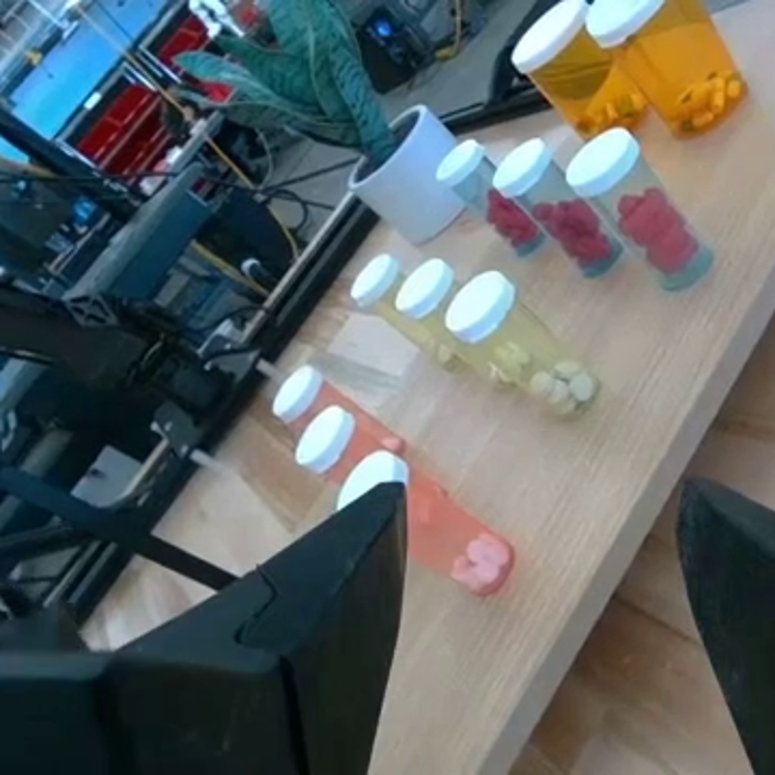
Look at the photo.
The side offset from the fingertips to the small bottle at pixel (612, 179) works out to 0.036m to the right.
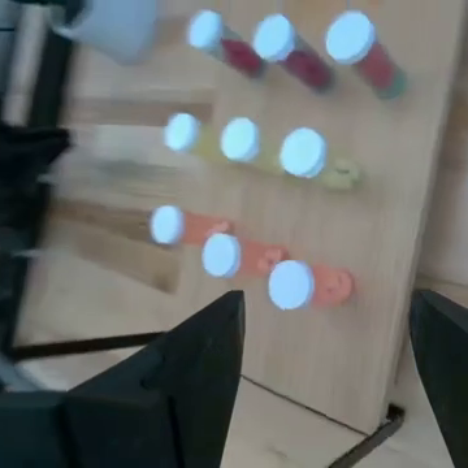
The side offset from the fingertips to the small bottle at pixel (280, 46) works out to 0.016m to the left.
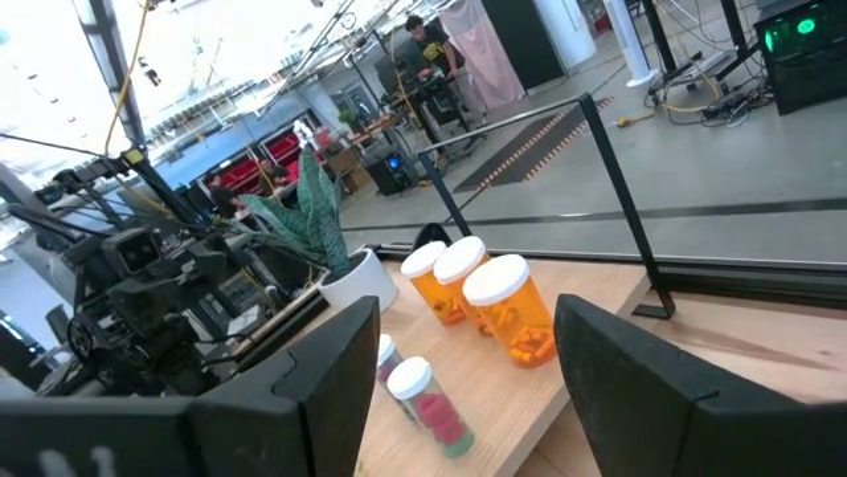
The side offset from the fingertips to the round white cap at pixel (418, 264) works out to 0.019m to the left.
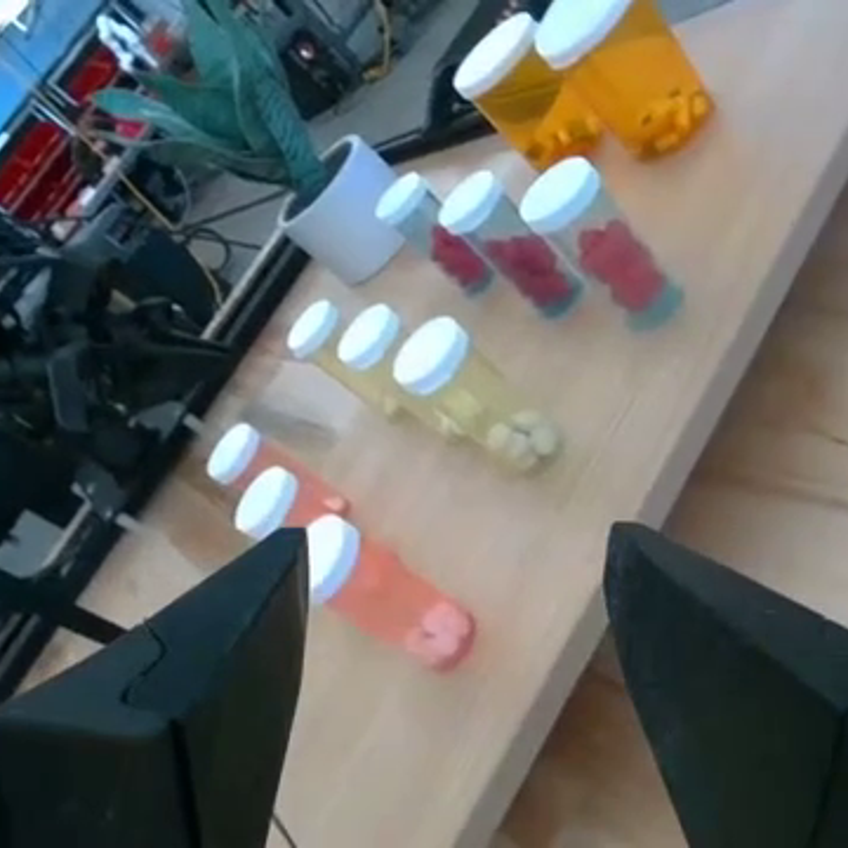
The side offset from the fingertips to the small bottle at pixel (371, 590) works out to 0.015m to the left.
